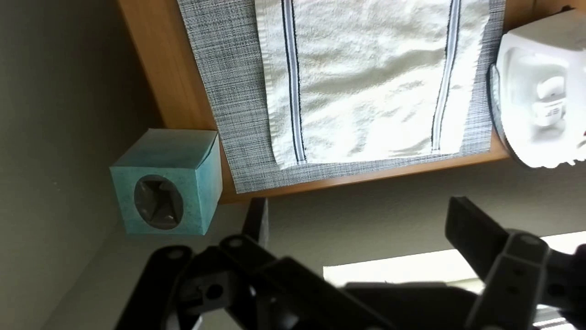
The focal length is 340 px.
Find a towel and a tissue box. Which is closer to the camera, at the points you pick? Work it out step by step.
Towel: pixel (369, 61), depth ~ 49.1 cm
Tissue box: pixel (165, 173), depth ~ 42.9 cm
Comparison: 42.9 < 49.1
Closer: tissue box
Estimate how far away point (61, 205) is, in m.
0.625
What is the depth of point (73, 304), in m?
0.573
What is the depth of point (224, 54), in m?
0.487
